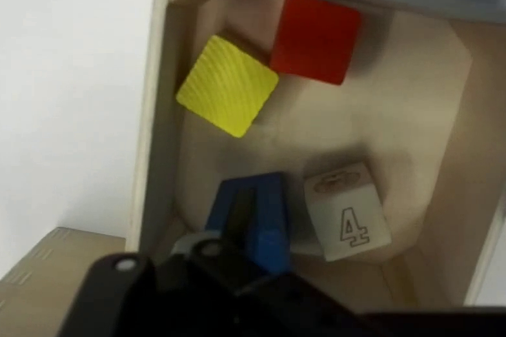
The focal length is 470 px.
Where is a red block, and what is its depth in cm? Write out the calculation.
Position in the image: (319, 25)
Endpoints: (305, 76), (325, 0)
Size in the image = √((325 − 305)² + (76 − 0)²) = 79 px
True size ≈ 2.9 cm
Distance = focal length × true size ÷ size in the image = 470 × 2.9 ÷ 79 = 17.3 cm
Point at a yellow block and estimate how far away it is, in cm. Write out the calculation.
Position in the image: (225, 91)
Endpoints: (194, 66), (260, 108)
Size in the image = √((260 − 194)² + (108 − 66)²) = 78 px
True size ≈ 3.0 cm
Distance = focal length × true size ÷ size in the image = 470 × 3.0 ÷ 78 = 18.1 cm
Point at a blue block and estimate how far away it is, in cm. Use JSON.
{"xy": [268, 230], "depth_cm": 18.3}
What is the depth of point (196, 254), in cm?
11.3
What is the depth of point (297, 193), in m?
0.23
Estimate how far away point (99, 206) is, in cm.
23.1
